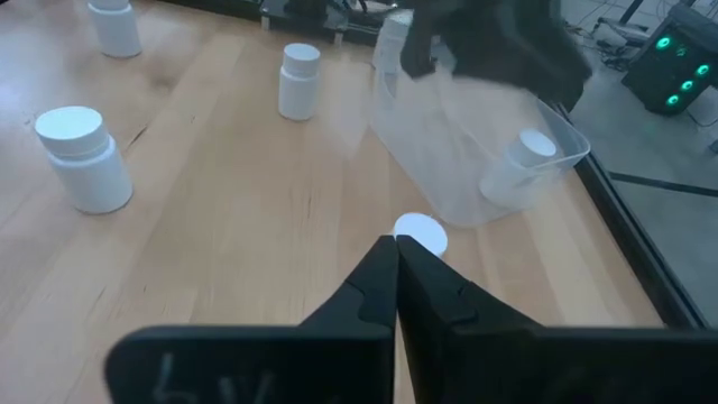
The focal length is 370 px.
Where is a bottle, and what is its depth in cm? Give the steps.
Position in the image: (83, 155)
Edge pixels: (63, 108), (109, 212)
Size in the image = sqrt((109 - 63)^2 + (212 - 108)^2) = 114 px
Physical size: about 7.6 cm
Distance = focal length * physical size / size in the image = 370 * 7.6 / 114 = 24.7 cm
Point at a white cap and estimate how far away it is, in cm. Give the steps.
Position in the image: (415, 225)
Edge pixels: (397, 220), (446, 242)
Size in the image = sqrt((446 - 397)^2 + (242 - 220)^2) = 54 px
Physical size: about 3.4 cm
Distance = focal length * physical size / size in the image = 370 * 3.4 / 54 = 23.3 cm
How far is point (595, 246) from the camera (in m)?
0.358
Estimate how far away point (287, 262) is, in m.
0.275
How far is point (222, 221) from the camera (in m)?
0.286
